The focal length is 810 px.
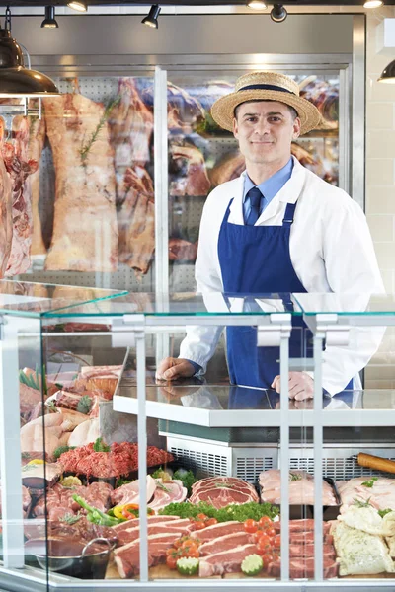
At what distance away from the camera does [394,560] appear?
1.95 m

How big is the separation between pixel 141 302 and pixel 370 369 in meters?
0.64

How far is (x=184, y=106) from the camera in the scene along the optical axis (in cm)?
527

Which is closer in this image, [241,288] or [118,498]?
[118,498]

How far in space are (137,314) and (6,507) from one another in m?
0.58

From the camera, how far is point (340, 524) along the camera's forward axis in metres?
2.08

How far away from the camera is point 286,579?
191cm

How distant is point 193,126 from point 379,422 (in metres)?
3.46

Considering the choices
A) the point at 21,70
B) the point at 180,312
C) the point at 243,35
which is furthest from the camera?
the point at 243,35

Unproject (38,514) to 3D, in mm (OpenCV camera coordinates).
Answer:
(-385, 528, 1954)

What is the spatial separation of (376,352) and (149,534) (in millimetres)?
735

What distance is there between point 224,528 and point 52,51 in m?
3.95

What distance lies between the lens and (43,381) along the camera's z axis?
1938mm

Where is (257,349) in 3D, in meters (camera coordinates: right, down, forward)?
(0.15, 0.13, 2.02)

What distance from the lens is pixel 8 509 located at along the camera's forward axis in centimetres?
198

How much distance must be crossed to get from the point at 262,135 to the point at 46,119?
1.99 m

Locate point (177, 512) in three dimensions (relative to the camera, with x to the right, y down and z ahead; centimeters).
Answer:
(-5, 56, 209)

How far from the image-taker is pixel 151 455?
2.17 metres

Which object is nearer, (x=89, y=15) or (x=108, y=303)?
(x=108, y=303)

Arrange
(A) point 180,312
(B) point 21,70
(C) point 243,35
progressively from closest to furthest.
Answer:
(A) point 180,312
(B) point 21,70
(C) point 243,35

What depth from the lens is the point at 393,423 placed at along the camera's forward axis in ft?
7.20

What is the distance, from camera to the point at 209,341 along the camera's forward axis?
87.4 inches

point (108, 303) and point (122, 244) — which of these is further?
point (122, 244)
